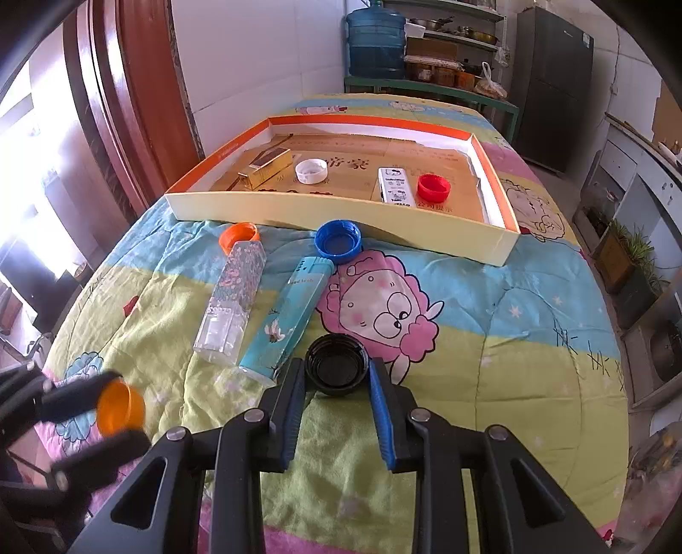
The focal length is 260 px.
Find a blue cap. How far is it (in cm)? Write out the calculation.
Pixel: (337, 239)
Endpoints: (316, 248), (360, 234)
Span in pixels = sqrt((360 - 316)^2 + (248 - 234)^2) = 46 px
Actual span: about 3.1 cm
Distance = focal length * actual span / span in pixels = 260 * 3.1 / 46 = 17.5 cm
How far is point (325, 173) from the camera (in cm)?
23.0
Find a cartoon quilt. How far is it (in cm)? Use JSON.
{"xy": [515, 345], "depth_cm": 13.0}
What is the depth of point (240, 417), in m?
0.076
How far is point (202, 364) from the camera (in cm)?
13.3
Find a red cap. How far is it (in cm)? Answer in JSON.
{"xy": [432, 187], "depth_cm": 21.8}
